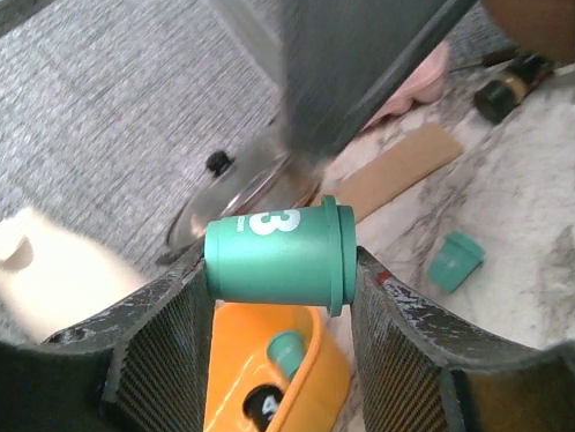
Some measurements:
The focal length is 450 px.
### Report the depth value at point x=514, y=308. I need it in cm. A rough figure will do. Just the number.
32

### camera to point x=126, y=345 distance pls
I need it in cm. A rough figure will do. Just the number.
7

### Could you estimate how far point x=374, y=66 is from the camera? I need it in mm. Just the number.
91

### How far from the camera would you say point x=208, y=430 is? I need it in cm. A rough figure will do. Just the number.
43

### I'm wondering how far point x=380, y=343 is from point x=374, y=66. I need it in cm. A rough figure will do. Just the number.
6

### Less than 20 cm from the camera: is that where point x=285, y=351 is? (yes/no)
no

